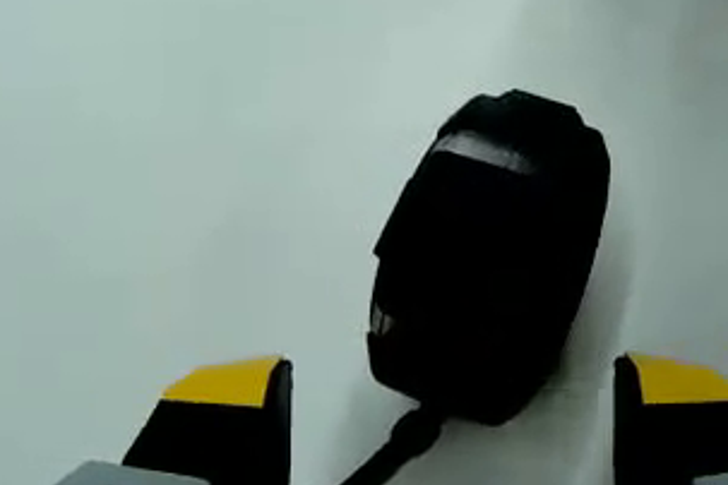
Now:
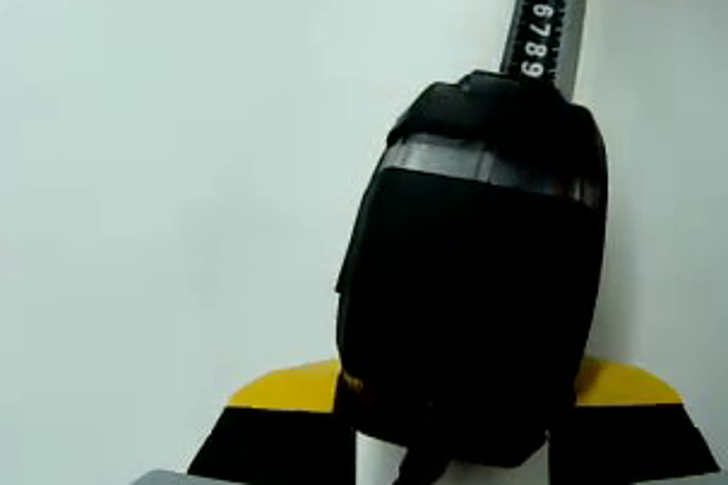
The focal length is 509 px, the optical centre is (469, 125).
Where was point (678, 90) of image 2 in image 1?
[682, 134]
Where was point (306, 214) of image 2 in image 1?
[334, 196]
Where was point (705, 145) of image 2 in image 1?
[700, 185]
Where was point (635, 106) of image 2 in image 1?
[641, 143]
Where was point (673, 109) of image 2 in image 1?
[675, 150]
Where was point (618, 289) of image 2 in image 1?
[604, 300]
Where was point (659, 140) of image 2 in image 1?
[659, 176]
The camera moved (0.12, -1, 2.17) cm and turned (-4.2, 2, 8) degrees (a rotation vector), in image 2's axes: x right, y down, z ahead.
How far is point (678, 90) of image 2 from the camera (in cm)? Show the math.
In image 1: (682, 134)
Lens distortion: too large to triangulate
Estimated depth ≈ 19.4 cm
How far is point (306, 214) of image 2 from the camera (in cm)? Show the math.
In image 1: (334, 196)
Lens distortion: too large to triangulate
Estimated depth ≈ 17.1 cm
